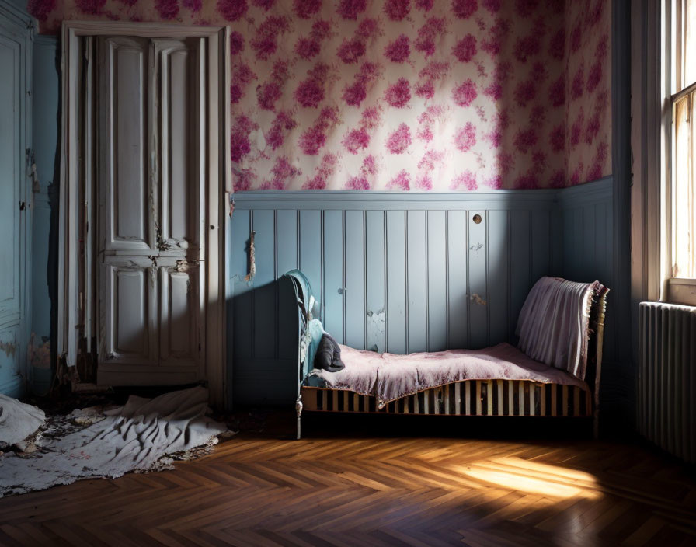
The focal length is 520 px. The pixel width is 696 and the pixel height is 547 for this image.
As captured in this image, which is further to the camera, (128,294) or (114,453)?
(128,294)

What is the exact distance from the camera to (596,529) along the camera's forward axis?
180 cm

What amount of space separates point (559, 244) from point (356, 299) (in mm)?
1433

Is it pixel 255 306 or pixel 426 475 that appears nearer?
pixel 426 475

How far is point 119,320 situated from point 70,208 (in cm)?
80

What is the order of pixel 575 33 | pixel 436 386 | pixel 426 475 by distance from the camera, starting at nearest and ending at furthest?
pixel 426 475 < pixel 436 386 < pixel 575 33

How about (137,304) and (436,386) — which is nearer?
(436,386)

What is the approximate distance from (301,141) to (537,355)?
203 cm

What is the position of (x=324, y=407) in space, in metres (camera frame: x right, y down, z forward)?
(-0.13, 0.73, 2.79)

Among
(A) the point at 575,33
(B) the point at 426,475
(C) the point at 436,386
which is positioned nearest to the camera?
(B) the point at 426,475

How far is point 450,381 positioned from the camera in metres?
2.77

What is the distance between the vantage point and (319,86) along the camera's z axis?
3.47 metres

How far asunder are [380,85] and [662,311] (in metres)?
2.19

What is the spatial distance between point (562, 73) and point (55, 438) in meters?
3.84

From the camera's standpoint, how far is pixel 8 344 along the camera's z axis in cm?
324

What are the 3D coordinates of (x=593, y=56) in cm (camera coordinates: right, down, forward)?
(151, -134, 317)

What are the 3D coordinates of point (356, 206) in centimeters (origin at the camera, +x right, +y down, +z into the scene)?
(5, -45, 347)

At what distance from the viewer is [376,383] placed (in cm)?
280

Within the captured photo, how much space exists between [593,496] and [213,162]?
2811 mm

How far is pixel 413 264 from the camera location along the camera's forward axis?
349 centimetres

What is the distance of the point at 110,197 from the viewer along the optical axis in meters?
3.40

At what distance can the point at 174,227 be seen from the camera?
11.2 feet

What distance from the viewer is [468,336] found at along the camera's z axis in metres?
3.50
